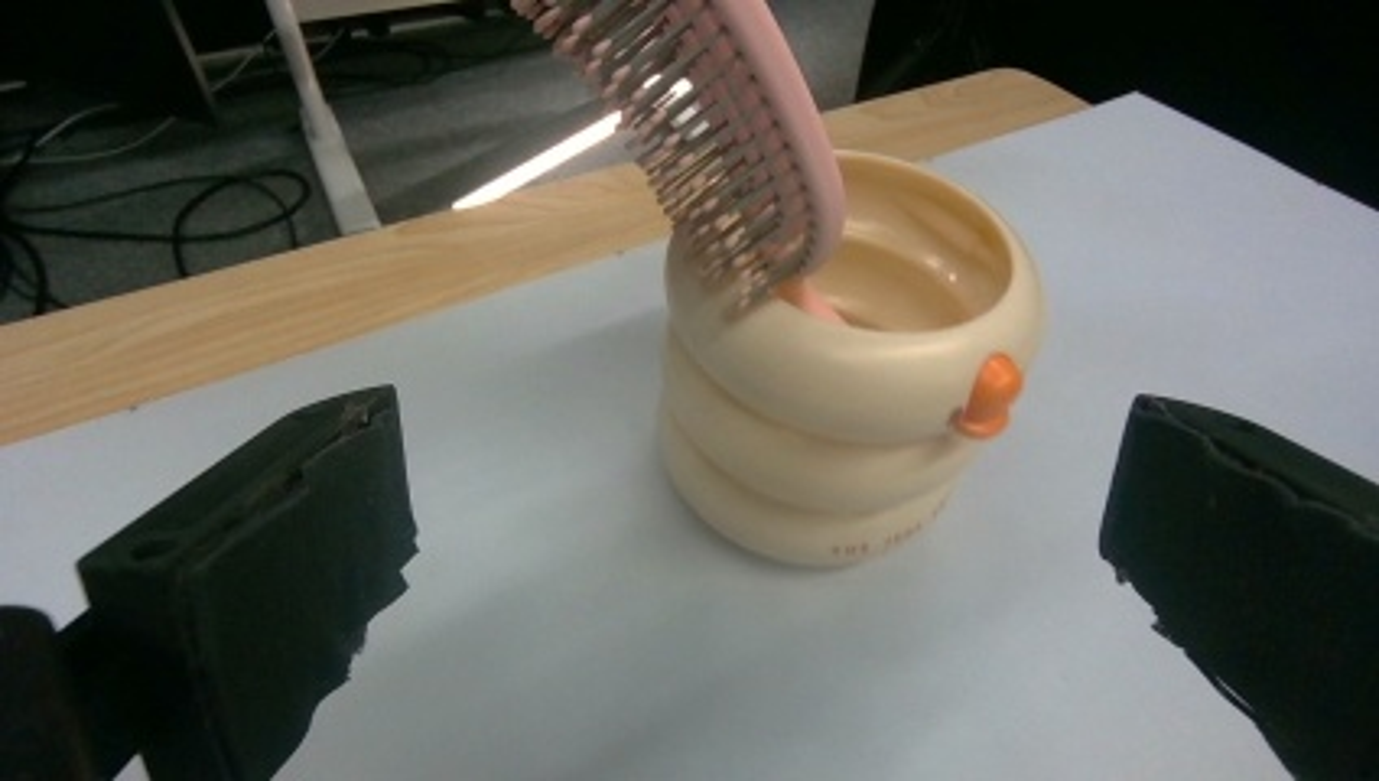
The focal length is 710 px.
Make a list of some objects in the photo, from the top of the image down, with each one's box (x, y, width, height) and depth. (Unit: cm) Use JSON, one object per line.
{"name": "pink hairbrush", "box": [514, 0, 328, 306], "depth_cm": 13.2}
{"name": "cream ribbed cup", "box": [660, 153, 384, 413], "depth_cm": 18.2}

